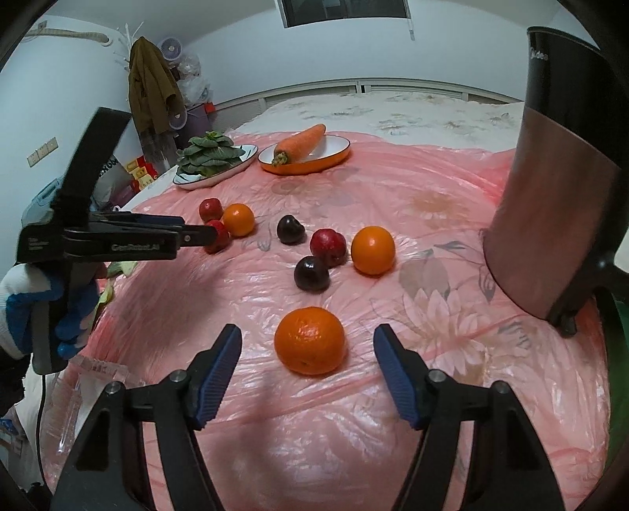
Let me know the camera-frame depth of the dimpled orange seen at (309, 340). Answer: 13.0 centimeters
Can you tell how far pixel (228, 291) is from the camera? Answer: 20.7 centimeters
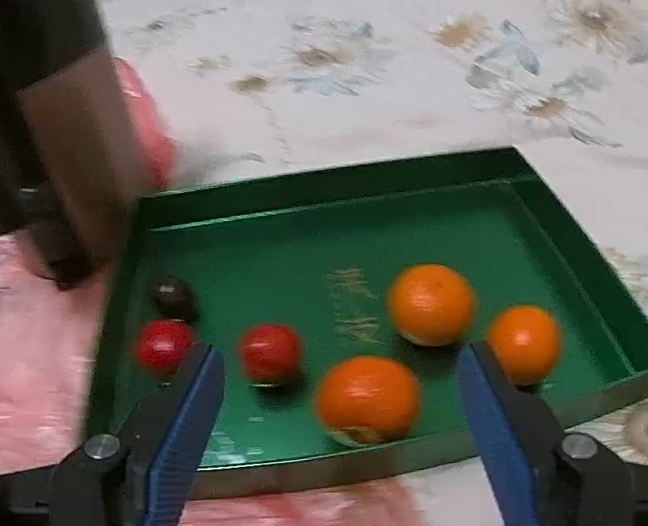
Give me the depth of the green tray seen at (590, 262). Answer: 27.1 centimeters
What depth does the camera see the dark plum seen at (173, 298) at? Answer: 28.1 centimeters
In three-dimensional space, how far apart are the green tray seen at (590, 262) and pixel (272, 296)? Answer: 20.2 centimeters
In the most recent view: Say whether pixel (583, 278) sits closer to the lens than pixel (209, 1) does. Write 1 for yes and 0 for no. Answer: 1
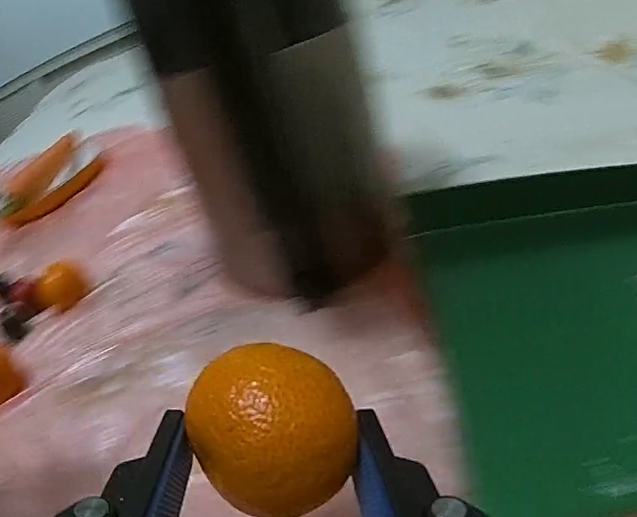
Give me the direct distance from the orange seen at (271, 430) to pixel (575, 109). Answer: 44.9 centimeters
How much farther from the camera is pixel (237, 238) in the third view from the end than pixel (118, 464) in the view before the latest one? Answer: 19.5 centimeters
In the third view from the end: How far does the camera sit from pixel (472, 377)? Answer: 11.5 centimeters
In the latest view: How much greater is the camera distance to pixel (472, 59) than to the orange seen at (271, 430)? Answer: 45.3 centimeters
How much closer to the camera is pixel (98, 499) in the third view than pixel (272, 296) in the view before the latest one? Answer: 23.3 centimeters
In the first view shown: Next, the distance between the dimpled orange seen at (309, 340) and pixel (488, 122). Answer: 94.8 centimeters
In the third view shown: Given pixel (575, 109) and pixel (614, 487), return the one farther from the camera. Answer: pixel (575, 109)
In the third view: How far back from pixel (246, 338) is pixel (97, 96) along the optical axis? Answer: 66.7 centimeters
